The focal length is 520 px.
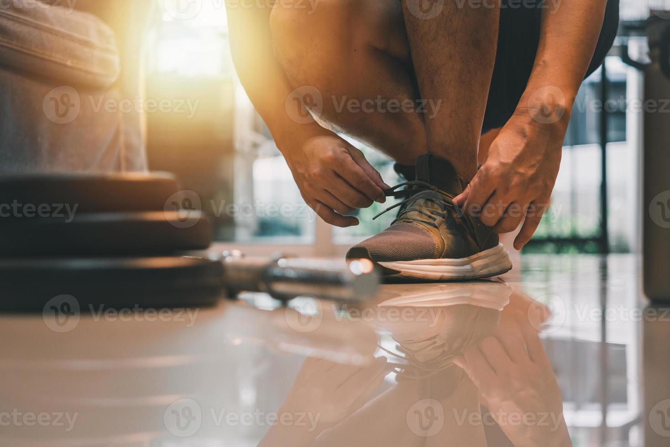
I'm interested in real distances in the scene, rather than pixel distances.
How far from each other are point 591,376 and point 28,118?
1.36 metres

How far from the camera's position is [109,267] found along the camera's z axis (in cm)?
63

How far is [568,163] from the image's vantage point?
15.1 feet

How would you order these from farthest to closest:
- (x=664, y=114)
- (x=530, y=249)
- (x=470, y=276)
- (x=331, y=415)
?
(x=530, y=249)
(x=470, y=276)
(x=664, y=114)
(x=331, y=415)

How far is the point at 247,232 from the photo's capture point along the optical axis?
3658 mm

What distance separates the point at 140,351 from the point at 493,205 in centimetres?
60

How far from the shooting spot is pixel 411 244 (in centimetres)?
89

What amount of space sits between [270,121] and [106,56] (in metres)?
0.66

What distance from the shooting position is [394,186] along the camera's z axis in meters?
0.96

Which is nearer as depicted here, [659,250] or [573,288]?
[659,250]

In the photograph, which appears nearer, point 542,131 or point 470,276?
point 542,131

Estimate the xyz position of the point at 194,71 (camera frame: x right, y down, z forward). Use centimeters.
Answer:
(-98, -106, 366)

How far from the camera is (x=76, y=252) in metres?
0.64

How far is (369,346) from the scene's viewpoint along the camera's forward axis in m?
0.45

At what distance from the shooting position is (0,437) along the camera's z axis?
236 millimetres

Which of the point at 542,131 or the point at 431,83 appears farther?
the point at 431,83

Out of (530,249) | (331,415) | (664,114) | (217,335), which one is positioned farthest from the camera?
(530,249)

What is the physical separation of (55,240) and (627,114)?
199 inches

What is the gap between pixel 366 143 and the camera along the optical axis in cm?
126

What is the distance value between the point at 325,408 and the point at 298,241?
10.7 ft

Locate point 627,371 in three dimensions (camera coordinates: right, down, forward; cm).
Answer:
(21, 10, 37)

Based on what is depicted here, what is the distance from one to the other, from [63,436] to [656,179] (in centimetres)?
84

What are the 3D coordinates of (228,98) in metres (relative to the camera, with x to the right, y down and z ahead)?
(-0.73, -0.86, 3.60)
